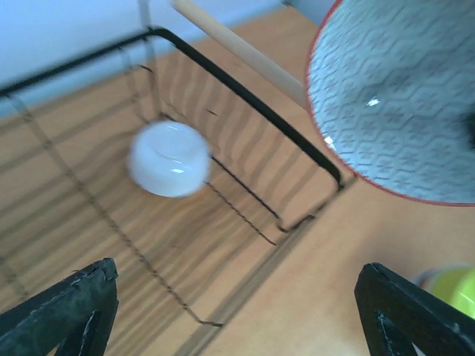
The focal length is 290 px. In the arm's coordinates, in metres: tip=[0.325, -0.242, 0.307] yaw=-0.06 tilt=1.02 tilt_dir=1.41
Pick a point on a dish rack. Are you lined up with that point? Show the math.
Dish rack: at (194, 255)
Where the gripper would land if lowered vertically: (199, 333)
Error right in the image ≈ -0.015 m
Error up in the image ≈ 0.092 m
Image right, in the arm's axes = (cos(yaw), sin(yaw)) = (cos(-0.06), sin(-0.06)) = (0.998, -0.060)
Image up, in the arm's axes = (-sin(yaw), cos(yaw)) = (0.060, 0.998)
Move = error right × image right + error up × image up = -0.015 × (0.998, -0.060) + 0.092 × (0.060, 0.998) = (-0.009, 0.093) m
Goal = tip + move = (0.325, -0.242) + (-0.009, 0.093) = (0.316, -0.149) m
Distance to move = √((-0.009)² + 0.093²) = 0.093 m
Lined up (within 0.02 m)? 0.093 ≥ 0.02, so no
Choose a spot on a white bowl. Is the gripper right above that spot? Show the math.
White bowl: at (168, 159)
Where the gripper would land if lowered vertically: (199, 333)
Error right in the image ≈ -0.057 m
Error up in the image ≈ 0.192 m
Image right, in the arm's axes = (cos(yaw), sin(yaw)) = (cos(-0.06), sin(-0.06)) = (0.998, -0.060)
Image up, in the arm's axes = (-sin(yaw), cos(yaw)) = (0.060, 0.998)
Move = error right × image right + error up × image up = -0.057 × (0.998, -0.060) + 0.192 × (0.060, 0.998) = (-0.045, 0.195) m
Goal = tip + move = (0.325, -0.242) + (-0.045, 0.195) = (0.280, -0.047) m
Distance to move = √((-0.045)² + 0.195²) = 0.200 m
Lined up (within 0.02 m)? 0.200 ≥ 0.02, so no
